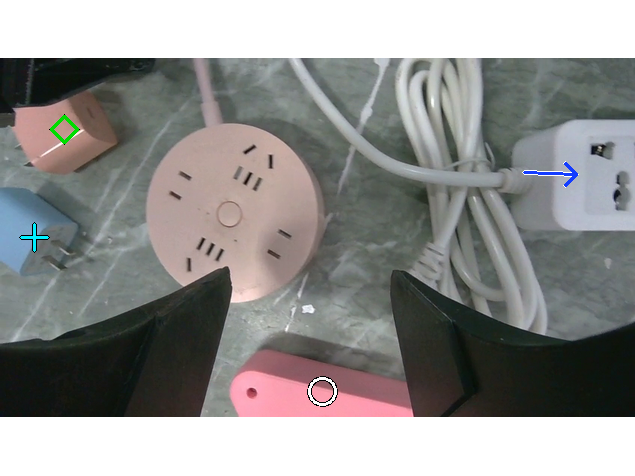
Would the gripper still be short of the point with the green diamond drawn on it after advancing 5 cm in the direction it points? yes
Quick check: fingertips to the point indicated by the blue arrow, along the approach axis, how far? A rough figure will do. Close to 3 cm.
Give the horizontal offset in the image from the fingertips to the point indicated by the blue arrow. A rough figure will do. Close to 12 cm right.
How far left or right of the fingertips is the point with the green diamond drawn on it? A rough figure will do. Approximately 15 cm left.
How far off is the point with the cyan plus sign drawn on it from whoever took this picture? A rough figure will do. It's 20 cm away.
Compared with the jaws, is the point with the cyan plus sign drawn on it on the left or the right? I'm going with left.
